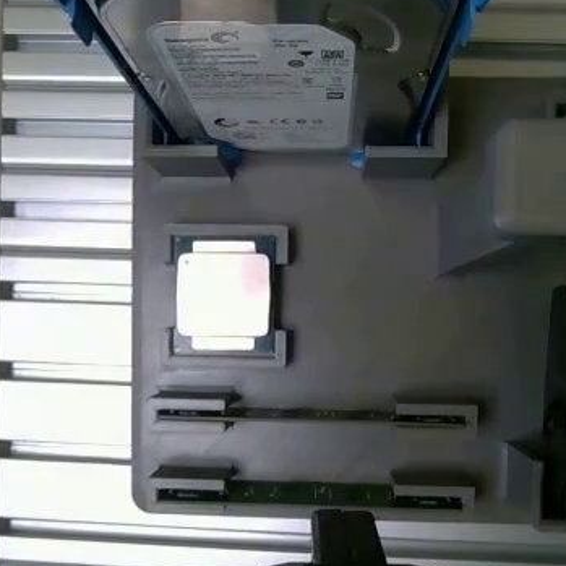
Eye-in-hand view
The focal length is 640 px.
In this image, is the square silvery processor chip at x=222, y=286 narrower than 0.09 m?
yes
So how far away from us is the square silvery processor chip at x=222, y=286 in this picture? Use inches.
11.4 in
